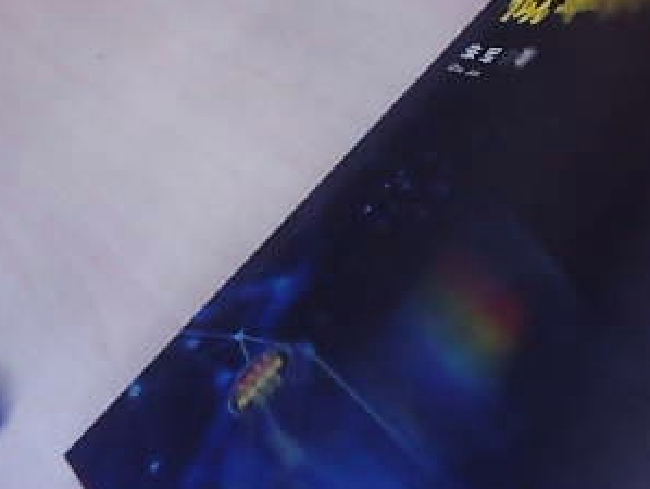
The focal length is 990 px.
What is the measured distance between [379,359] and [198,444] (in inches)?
2.47

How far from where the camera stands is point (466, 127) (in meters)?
0.313

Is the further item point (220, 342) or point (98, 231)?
point (98, 231)

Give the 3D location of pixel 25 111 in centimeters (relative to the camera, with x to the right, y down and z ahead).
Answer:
(-12.5, -5.5, 41.5)

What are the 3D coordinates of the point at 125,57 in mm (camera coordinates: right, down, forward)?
(-82, -76, 408)

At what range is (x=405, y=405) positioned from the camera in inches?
10.88

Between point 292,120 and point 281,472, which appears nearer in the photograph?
point 281,472

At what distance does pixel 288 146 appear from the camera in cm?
35.7

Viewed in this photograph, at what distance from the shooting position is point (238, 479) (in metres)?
0.286

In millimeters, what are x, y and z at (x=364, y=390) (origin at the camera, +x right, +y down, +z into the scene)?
(11, 42, 284)

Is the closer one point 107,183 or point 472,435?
point 472,435

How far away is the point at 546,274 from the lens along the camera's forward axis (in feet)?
0.912

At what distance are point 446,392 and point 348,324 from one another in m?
0.039

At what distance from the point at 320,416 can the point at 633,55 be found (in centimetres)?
13.9

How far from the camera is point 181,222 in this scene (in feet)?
1.170

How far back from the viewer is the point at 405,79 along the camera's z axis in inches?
13.85

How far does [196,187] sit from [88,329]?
0.212 feet

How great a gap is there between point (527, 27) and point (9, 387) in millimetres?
215

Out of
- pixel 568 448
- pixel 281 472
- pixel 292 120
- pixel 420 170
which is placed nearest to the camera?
pixel 568 448

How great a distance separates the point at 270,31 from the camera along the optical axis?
1.266 feet

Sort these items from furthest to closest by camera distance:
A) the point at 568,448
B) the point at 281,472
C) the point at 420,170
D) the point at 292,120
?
the point at 292,120
the point at 420,170
the point at 281,472
the point at 568,448

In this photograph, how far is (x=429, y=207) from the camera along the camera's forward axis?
30.4 centimetres

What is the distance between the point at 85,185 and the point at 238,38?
8.2 centimetres
